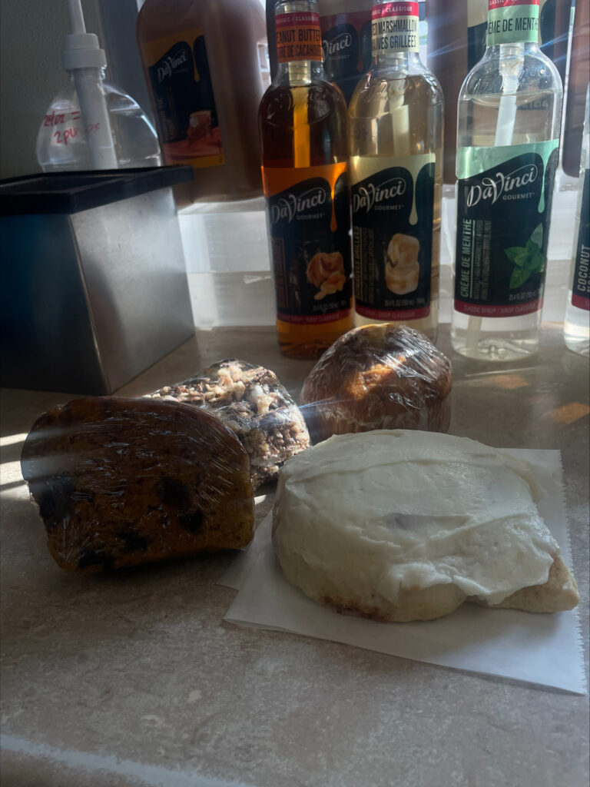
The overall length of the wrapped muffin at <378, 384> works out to 0.092 meters.
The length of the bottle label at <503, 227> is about 0.119 meters.
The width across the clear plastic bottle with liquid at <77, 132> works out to 0.102 meters.
